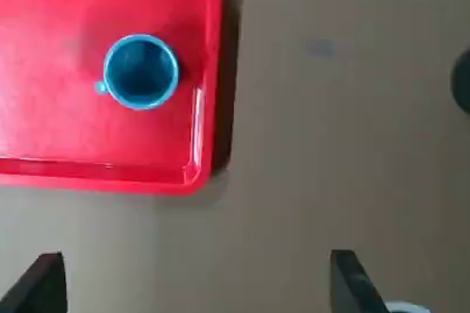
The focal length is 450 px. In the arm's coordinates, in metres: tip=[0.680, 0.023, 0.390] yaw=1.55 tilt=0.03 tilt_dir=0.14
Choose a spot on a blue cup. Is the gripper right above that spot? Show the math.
Blue cup: at (140, 66)
Spot straight below the gripper: (218, 97)
Error right in the picture ≈ -0.090 m
Error up in the picture ≈ 0.037 m
Picture right, in the arm's axes = (cos(yaw), sin(yaw)) = (cos(1.55), sin(1.55)) = (0.021, 1.000)
Picture up, in the arm's axes = (-sin(yaw), cos(yaw)) = (-1.000, 0.021)
Move = error right · picture right + error up · picture up = -0.090 · (0.021, 1.000) + 0.037 · (-1.000, 0.021) = (-0.039, -0.089) m
Target = tip + move = (0.680, 0.023) + (-0.039, -0.089) = (0.641, -0.066) m
Length of the move = √((-0.039)² + (-0.089)²) = 0.097 m
Lined up (within 0.02 m)? 0.097 ≥ 0.02, so no
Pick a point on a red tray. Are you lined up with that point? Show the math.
Red tray: at (16, 26)
Spot straight below the gripper: (218, 97)
Error right in the picture ≈ -0.230 m
Error up in the picture ≈ 0.085 m
Picture right, in the arm's axes = (cos(yaw), sin(yaw)) = (cos(1.55), sin(1.55)) = (0.021, 1.000)
Picture up, in the arm's axes = (-sin(yaw), cos(yaw)) = (-1.000, 0.021)
Move = error right · picture right + error up · picture up = -0.230 · (0.021, 1.000) + 0.085 · (-1.000, 0.021) = (-0.090, -0.228) m
Target = tip + move = (0.680, 0.023) + (-0.090, -0.228) = (0.590, -0.205) m
Length of the move = √((-0.090)² + (-0.228)²) = 0.245 m
Lined up (within 0.02 m)? 0.245 ≥ 0.02, so no
